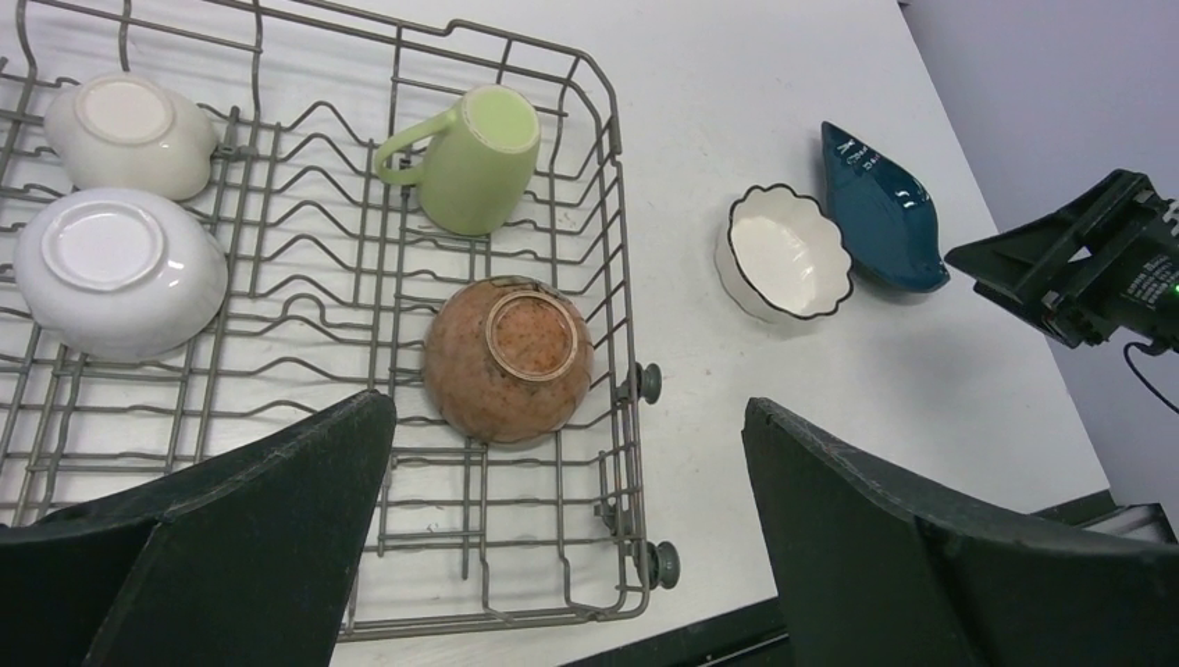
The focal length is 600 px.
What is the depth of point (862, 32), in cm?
79.6
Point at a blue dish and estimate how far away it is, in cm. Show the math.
Pixel: (882, 211)
Opposite edges: (839, 128), (924, 293)
Span in pixels = sqrt((924 - 839)^2 + (293 - 128)^2) = 186 px
Actual span ≈ 20.3 cm
Distance from the camera = focal length * actual span / span in pixels = 600 * 20.3 / 186 = 65.5 cm
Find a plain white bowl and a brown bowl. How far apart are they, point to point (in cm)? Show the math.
Plain white bowl: pixel (120, 270), depth ≈ 35.1 cm
Brown bowl: pixel (509, 350), depth ≈ 40.4 cm
Gap in the image plane ≈ 22.9 cm
Depth gap = 40.4 - 35.1 = 5.3 cm
Straight-line distance = sqrt(gap in the image plane^2 + depth gap^2) = sqrt(22.9^2 + 5.3^2) = 23.5 cm
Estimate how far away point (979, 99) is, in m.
0.804
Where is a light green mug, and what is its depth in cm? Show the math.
Pixel: (473, 174)
Opposite edges: (423, 209), (516, 93)
Span in pixels = sqrt((516 - 423)^2 + (209 - 93)^2) = 149 px
Actual span ≈ 11.5 cm
Distance from the camera = focal length * actual span / span in pixels = 600 * 11.5 / 149 = 46.3 cm
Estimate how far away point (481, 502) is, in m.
0.433
